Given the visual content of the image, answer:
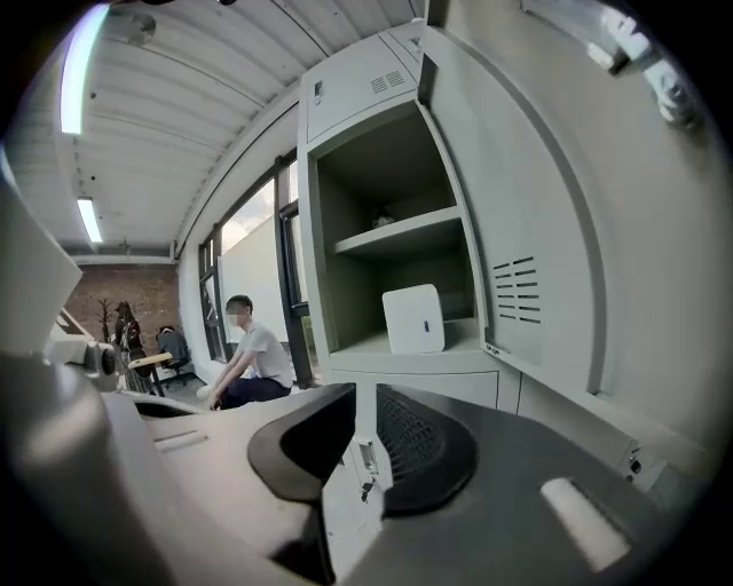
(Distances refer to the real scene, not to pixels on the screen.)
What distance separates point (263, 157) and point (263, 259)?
41.51 inches

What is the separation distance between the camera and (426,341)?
220 mm

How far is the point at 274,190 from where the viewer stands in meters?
1.328

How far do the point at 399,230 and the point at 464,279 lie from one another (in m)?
0.324

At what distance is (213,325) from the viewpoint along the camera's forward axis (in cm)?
238.4

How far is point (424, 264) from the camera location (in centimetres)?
58.1

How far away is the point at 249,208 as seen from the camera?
167.8 centimetres

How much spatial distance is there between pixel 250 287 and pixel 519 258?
6.880 ft

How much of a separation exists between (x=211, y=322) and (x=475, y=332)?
364.7 cm

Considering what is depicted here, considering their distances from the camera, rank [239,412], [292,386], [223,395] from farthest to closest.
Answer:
[292,386], [223,395], [239,412]

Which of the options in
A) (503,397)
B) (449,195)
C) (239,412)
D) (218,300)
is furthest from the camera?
(218,300)

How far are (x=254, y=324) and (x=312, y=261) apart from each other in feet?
3.781

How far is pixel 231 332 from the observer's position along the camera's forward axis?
2045mm

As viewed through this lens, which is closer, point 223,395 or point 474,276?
point 474,276

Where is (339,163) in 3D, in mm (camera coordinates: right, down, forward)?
(-64, -311, 342)

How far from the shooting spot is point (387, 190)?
0.500m

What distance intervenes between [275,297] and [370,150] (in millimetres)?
1463

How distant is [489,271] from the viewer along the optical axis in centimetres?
17.9

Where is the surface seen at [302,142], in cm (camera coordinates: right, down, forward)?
(-14.5, -34.9, 30.2)

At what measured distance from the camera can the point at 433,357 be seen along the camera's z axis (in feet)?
0.696

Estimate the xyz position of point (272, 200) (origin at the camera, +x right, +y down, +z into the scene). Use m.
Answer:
(-0.943, -0.953, 1.468)

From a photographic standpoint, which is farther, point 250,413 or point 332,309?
point 332,309

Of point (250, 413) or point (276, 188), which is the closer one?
point (250, 413)
